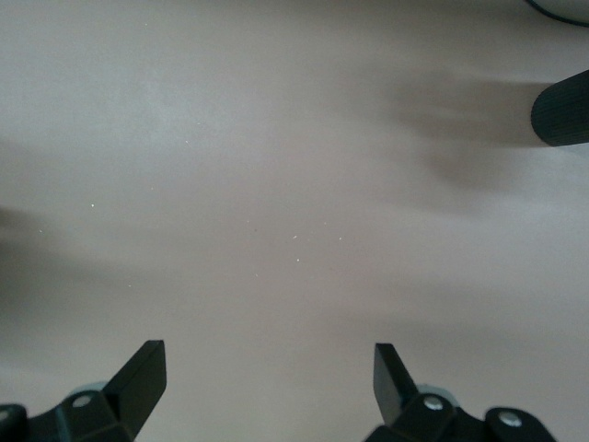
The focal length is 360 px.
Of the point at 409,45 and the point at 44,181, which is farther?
the point at 44,181

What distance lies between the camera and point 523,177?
21.98 inches

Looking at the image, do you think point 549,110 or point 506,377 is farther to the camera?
point 506,377

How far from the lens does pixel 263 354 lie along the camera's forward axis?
0.606 meters

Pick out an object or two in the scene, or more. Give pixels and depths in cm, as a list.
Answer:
- table (272, 368): 60.8 cm

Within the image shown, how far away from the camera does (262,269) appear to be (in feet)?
1.935

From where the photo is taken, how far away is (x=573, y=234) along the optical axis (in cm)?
56.5

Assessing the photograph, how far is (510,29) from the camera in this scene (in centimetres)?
53.5

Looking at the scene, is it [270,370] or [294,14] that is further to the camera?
[270,370]

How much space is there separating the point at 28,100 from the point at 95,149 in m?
0.133

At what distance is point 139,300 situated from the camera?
604mm

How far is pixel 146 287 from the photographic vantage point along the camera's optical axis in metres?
0.601

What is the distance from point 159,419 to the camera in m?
0.627

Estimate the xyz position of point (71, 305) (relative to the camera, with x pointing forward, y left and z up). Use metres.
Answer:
(0.609, 0.389, -0.143)

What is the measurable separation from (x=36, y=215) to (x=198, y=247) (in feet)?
0.920

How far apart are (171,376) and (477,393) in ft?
1.722

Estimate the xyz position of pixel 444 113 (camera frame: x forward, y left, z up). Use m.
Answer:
(0.552, -0.231, 0.169)

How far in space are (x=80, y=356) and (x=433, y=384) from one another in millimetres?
612
